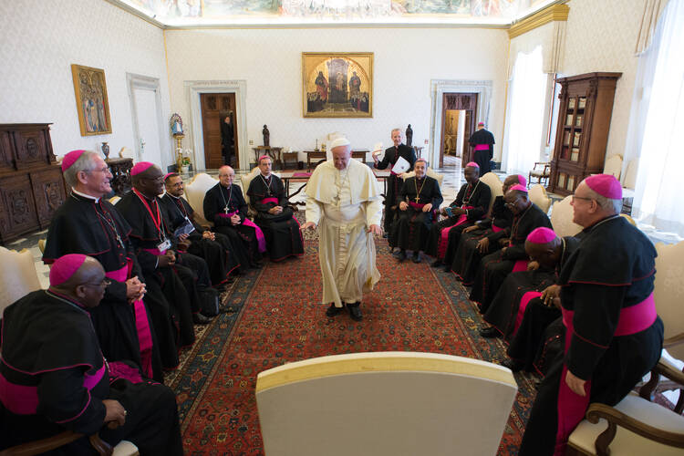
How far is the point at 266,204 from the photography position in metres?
6.28

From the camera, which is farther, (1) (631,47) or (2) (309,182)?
(1) (631,47)

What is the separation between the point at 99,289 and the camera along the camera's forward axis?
199 cm

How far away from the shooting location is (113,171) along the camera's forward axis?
10.4 meters

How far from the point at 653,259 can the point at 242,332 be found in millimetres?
3472

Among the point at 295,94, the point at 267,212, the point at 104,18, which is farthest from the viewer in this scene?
the point at 295,94

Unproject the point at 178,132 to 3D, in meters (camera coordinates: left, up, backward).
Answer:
(6.02, 3.50, -14.74)

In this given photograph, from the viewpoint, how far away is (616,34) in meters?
9.27

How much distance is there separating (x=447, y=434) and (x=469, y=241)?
14.3 ft

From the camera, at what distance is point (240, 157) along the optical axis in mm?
15570

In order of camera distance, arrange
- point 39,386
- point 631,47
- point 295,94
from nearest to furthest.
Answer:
point 39,386
point 631,47
point 295,94

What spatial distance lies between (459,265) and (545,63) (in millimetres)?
9577

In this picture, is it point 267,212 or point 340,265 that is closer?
point 340,265

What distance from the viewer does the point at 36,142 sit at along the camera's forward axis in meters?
7.89

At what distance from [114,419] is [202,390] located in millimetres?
1376

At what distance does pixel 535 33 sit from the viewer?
12.5m

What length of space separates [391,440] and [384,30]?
1551 centimetres

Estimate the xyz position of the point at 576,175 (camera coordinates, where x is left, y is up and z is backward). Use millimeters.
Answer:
(-5965, 1332, -10188)

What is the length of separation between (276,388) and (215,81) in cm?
1571

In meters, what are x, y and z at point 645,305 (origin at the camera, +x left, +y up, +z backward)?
(-1.48, -0.38, -1.95)

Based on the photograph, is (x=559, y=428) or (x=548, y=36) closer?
(x=559, y=428)

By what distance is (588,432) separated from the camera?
1.94 metres

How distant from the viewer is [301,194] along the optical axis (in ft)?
38.9
